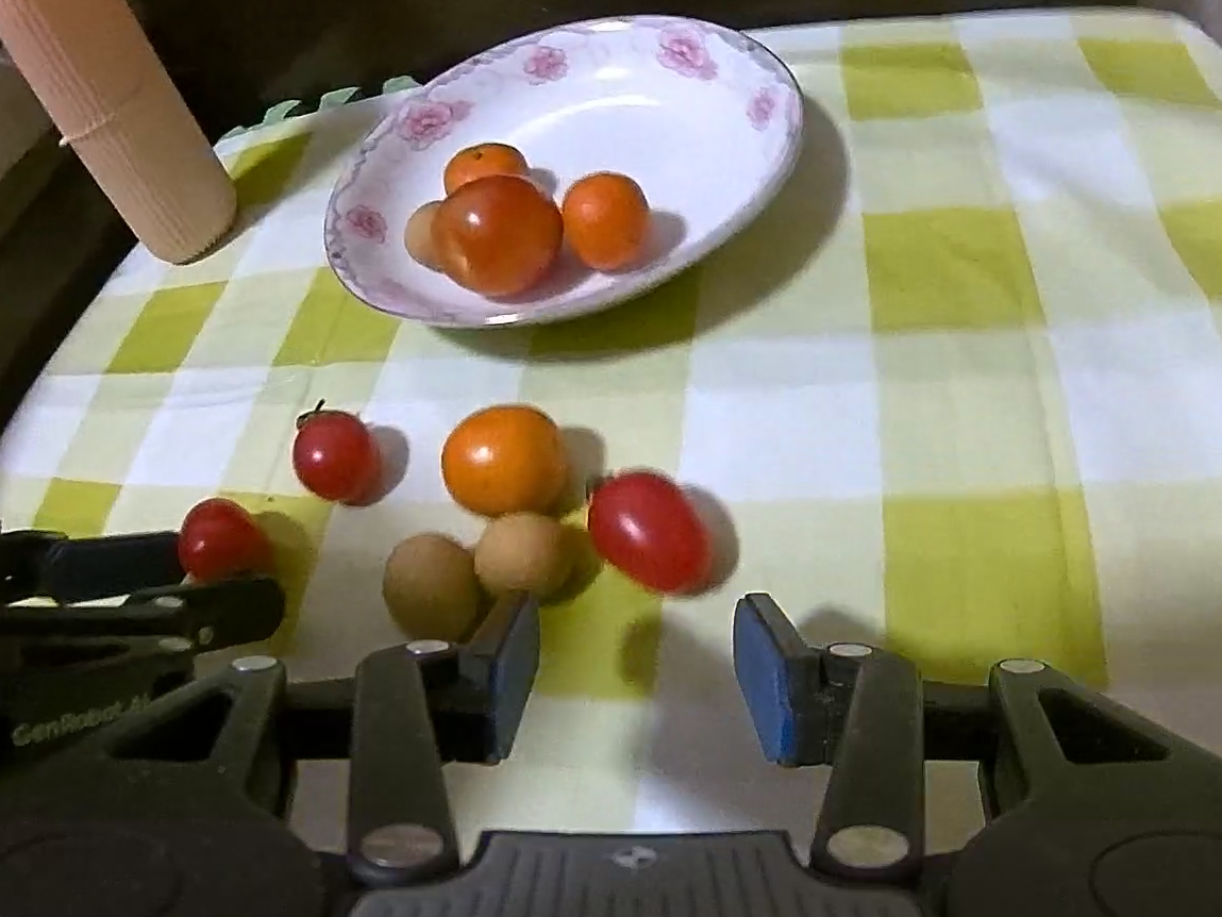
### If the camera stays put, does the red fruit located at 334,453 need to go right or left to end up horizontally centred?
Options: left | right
right

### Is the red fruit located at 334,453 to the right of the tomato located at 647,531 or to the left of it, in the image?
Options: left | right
left

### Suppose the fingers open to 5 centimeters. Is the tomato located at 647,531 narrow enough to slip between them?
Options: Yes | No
Yes

